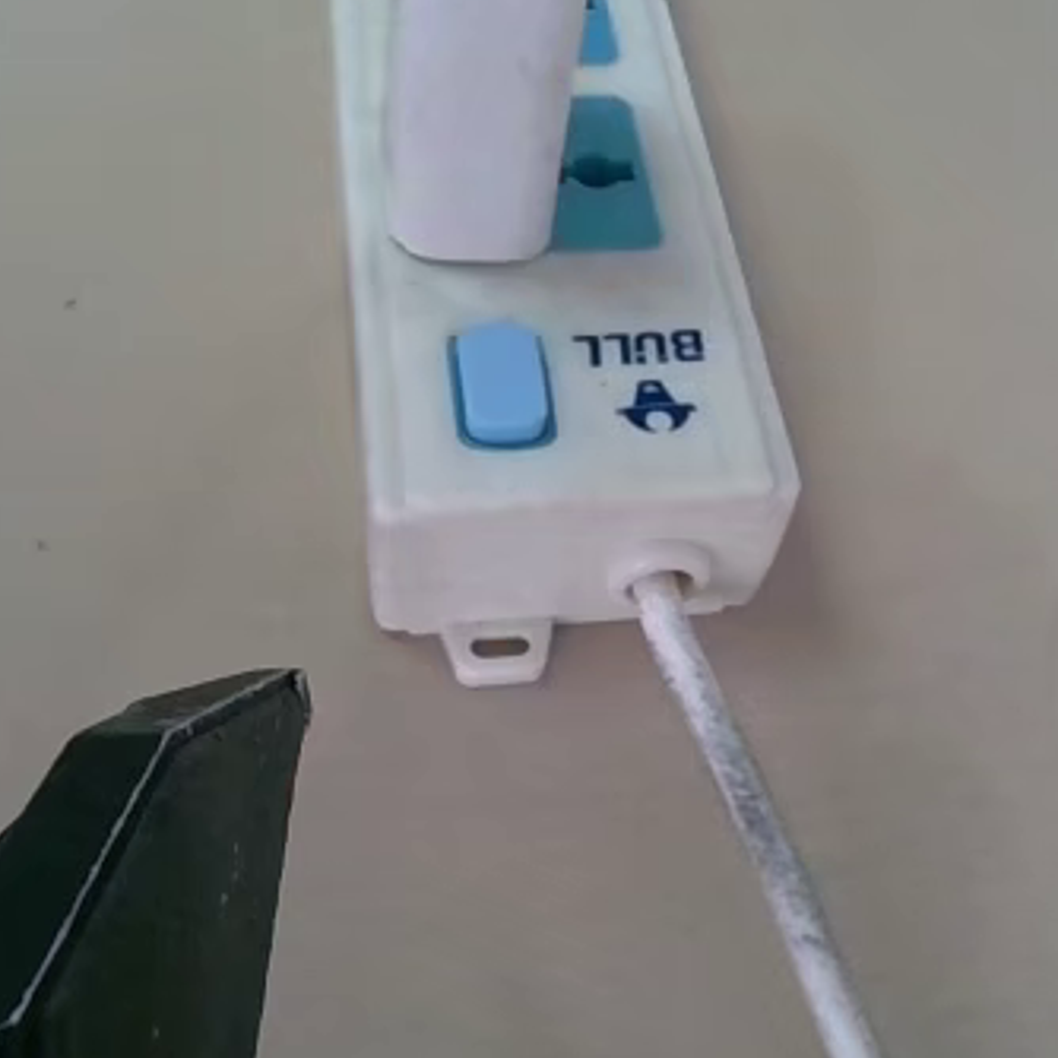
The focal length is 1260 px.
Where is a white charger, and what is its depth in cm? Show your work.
Location: (476, 61)
Edges: (390, 42), (580, 48)
Size in the image = √((580 - 390)² + (48 - 42)²) = 190 px
Real size ≈ 2.2 cm
Depth = focal length · real size / size in the image = 1260 · 2.2 / 190 = 14.6 cm
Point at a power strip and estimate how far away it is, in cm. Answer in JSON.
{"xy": [581, 464], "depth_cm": 16.1}
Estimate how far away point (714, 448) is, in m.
0.165
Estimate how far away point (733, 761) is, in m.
0.165
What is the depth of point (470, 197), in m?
0.163
